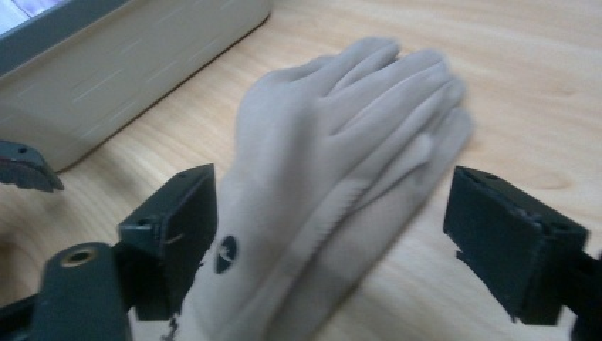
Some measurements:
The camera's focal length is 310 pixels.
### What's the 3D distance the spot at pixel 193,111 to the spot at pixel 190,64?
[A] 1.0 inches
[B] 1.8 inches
B

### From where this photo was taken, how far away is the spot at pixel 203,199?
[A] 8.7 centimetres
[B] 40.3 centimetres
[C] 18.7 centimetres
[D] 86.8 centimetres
A

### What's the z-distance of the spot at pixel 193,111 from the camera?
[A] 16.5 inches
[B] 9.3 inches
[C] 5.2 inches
B

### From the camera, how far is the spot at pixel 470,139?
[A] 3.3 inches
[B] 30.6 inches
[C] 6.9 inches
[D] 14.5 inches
C

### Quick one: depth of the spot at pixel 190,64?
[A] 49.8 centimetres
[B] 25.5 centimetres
B

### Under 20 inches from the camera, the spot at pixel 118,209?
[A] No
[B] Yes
B

